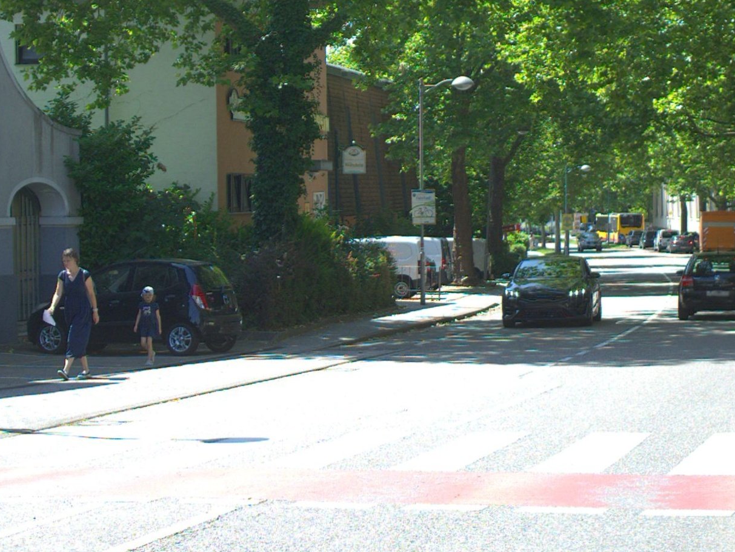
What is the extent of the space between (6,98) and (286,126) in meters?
6.81

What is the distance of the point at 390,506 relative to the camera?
1253 cm

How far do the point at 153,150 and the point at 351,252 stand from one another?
6.30 meters

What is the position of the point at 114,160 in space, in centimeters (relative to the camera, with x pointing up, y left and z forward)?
(207, 460, 3753)

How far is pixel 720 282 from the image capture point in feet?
143

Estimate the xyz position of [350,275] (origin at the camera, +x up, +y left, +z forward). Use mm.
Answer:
(15, 344, 41658)

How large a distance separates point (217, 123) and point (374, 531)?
35311 millimetres

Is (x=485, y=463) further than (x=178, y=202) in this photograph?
No

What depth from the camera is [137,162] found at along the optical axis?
1484 inches

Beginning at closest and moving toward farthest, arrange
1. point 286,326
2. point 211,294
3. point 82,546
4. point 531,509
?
point 82,546
point 531,509
point 211,294
point 286,326

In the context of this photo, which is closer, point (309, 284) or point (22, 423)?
point (22, 423)

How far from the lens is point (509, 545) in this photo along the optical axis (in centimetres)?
1083

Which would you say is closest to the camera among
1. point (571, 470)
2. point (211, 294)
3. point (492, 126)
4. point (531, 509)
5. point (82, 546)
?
point (82, 546)

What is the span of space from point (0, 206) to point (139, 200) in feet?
11.7

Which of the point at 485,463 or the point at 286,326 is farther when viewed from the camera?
the point at 286,326

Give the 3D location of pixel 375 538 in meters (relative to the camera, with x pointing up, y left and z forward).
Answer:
(-1.40, -0.05, 11.15)

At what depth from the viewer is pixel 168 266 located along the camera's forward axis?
3473 centimetres

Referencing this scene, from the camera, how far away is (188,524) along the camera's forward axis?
11831mm

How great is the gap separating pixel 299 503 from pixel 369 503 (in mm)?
439

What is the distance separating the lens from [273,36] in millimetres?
39970

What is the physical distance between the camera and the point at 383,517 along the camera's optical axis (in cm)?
1218

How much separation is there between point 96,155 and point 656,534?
2751cm

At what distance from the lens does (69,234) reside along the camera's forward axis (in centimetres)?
3754
